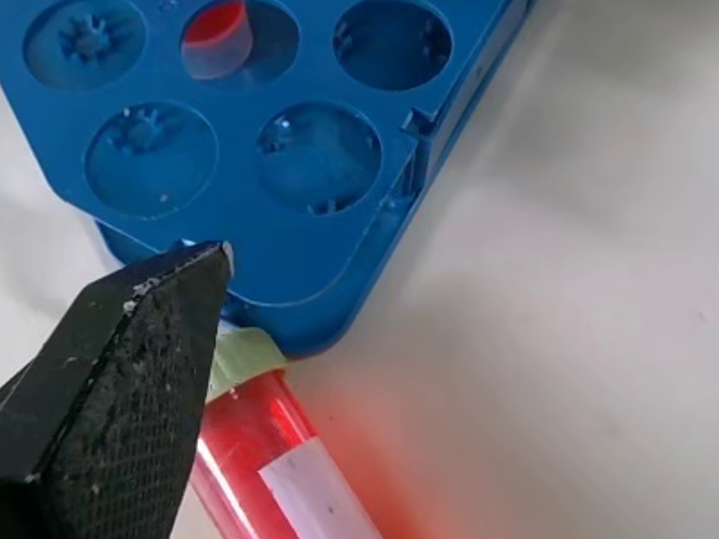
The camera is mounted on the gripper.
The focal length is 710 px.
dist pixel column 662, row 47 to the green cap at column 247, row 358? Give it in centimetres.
~15.7cm
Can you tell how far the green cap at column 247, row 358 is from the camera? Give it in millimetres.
~166mm
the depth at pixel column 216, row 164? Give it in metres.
~0.155m
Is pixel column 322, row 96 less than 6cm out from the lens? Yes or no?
No
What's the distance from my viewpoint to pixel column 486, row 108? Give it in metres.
~0.207m
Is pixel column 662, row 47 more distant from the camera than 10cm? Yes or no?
Yes
